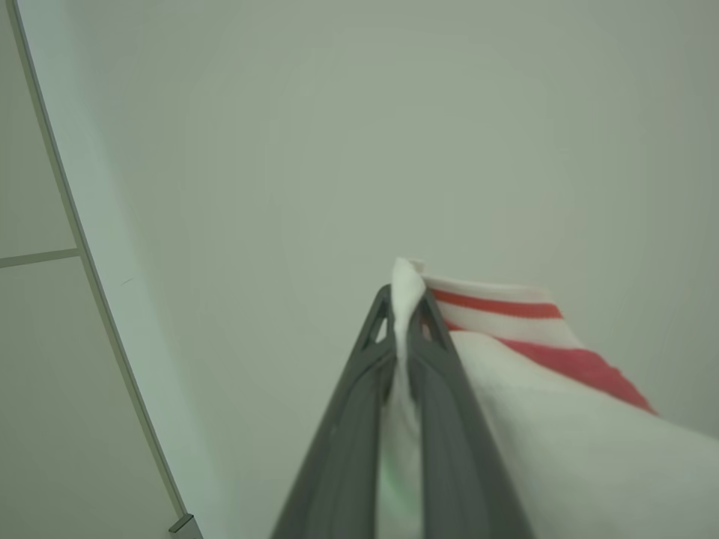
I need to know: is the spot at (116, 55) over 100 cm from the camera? no
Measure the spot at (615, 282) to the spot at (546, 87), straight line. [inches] Estimated: 9.5 in.
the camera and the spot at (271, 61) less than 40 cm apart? no
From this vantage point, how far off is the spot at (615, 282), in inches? 15.7 in.
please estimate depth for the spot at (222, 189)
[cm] Looks like 65.7 cm.
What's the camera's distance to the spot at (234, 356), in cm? Around 70.0 cm.
